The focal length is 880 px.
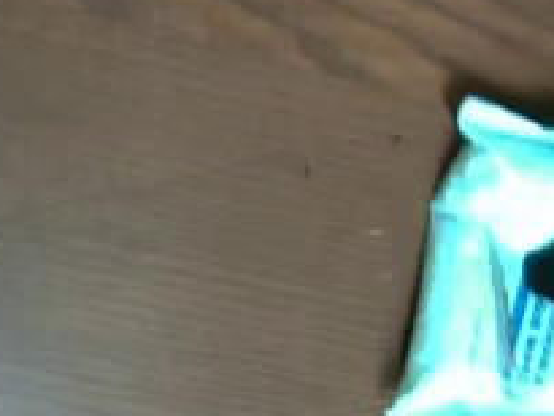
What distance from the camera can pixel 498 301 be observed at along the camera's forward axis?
1.214 ft

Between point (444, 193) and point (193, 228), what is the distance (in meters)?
0.103

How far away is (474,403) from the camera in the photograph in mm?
372

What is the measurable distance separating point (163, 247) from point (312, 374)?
0.265ft

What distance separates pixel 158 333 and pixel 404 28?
0.478 feet

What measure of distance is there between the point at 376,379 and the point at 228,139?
0.380 ft

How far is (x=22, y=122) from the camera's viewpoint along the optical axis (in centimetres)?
29.2

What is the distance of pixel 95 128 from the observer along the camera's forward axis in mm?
304

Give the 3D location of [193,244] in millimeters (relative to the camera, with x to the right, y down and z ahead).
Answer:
(-31, 13, 324)

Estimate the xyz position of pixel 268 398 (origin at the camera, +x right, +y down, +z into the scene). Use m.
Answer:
(-0.004, 0.074, 0.345)

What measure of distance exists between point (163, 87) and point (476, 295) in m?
0.148

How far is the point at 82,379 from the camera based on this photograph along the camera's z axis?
1.018ft

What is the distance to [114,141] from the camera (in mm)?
307

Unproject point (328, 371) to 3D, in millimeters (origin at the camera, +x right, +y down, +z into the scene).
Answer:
(19, 64, 355)

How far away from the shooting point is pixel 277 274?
0.341m

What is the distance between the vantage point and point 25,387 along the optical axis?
0.301 meters

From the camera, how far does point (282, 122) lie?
33.5 centimetres

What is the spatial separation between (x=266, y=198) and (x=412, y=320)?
0.082 m
